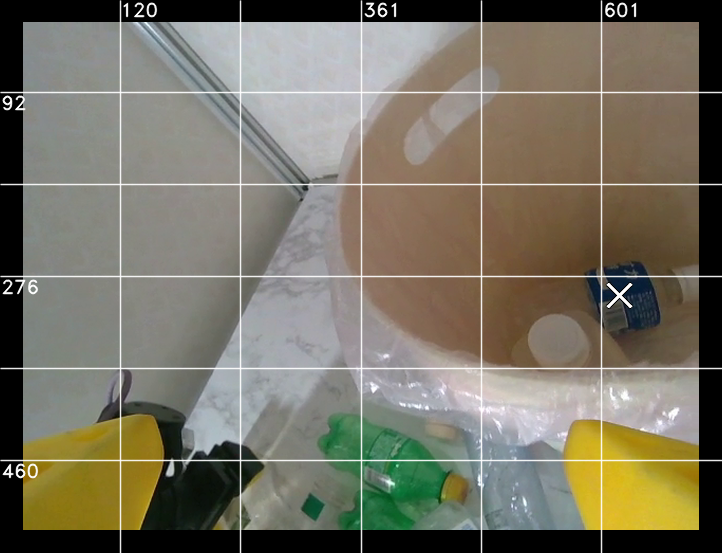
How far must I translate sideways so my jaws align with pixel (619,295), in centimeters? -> I'd say 22.7 cm right.
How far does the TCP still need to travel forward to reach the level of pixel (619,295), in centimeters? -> 26.0 cm forward.
